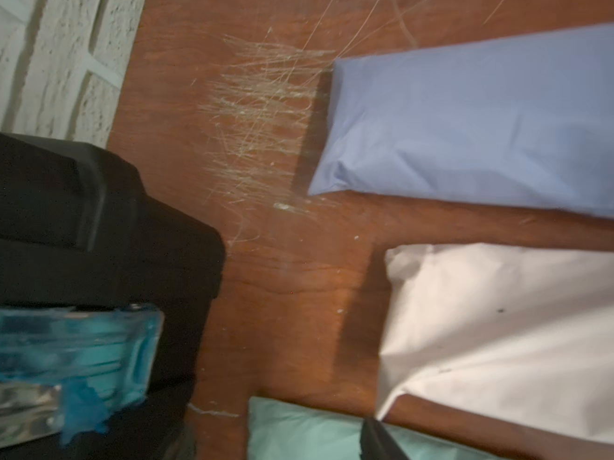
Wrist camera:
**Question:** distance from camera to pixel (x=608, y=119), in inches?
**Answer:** 5.7

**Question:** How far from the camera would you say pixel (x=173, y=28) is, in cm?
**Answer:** 30.1

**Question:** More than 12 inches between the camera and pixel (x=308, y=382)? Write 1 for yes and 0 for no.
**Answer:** 0

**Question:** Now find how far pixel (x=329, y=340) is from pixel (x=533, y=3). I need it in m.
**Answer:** 0.215

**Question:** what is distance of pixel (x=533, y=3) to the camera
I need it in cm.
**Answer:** 19.8

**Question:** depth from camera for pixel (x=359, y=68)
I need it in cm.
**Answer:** 19.1

